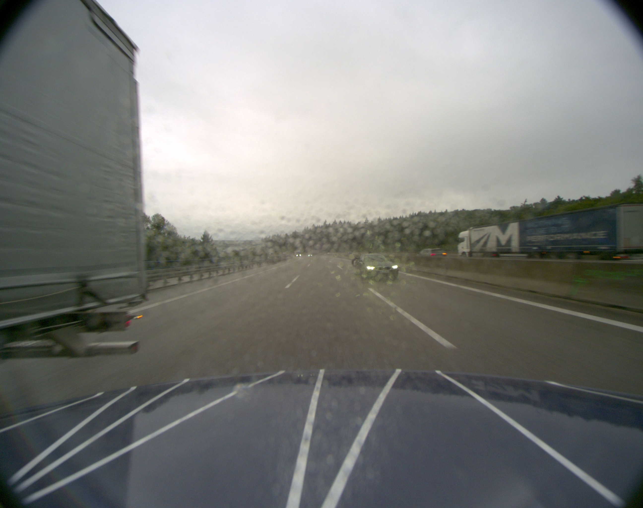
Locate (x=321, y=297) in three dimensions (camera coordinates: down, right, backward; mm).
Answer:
(1565, -61, -8675)

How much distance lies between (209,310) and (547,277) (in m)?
10.3

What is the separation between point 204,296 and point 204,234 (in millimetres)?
76833

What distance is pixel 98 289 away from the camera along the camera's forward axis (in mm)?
2118

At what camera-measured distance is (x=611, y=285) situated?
5190 millimetres

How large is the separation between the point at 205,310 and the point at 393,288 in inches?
297

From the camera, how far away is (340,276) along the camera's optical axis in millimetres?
15693

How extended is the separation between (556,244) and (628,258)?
4.21 meters

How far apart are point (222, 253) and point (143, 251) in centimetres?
7294

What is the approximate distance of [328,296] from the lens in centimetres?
878

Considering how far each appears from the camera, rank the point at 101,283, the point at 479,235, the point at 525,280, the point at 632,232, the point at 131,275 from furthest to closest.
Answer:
the point at 479,235
the point at 632,232
the point at 525,280
the point at 131,275
the point at 101,283

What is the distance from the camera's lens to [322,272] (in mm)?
19545

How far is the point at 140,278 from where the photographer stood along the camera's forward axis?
2.52m

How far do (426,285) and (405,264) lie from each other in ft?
25.8

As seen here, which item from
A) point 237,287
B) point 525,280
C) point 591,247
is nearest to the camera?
point 525,280

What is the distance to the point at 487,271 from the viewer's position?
9.04 meters

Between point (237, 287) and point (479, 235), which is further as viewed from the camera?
point (479, 235)

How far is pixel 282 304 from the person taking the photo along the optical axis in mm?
7603

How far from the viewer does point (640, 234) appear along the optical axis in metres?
12.9

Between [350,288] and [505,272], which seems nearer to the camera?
[505,272]

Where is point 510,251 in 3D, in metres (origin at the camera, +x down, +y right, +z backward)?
(-0.50, 18.30, -22.05)

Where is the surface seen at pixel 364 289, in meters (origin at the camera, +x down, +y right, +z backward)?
(1.47, 1.82, -9.96)

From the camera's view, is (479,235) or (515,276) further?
(479,235)
